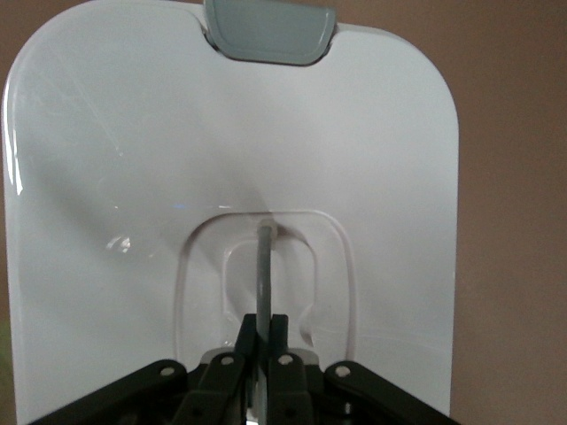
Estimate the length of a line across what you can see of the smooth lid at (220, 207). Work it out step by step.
Actual size ≈ 22.6 cm
Edges: (6, 213), (456, 202)
Size in pixels = √((456 - 6)² + (213 - 202)²) = 450 px
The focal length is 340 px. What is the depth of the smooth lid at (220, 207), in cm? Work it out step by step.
Depth = focal length × actual size / size in pixels = 340 × 22.6 / 450 = 17.1 cm
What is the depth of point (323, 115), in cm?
18.6
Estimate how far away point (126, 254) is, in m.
0.167
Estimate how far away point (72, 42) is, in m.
0.155
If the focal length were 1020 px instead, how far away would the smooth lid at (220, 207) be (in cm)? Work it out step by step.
Depth = focal length × actual size / size in pixels = 1020 × 22.6 / 450 = 51.2 cm
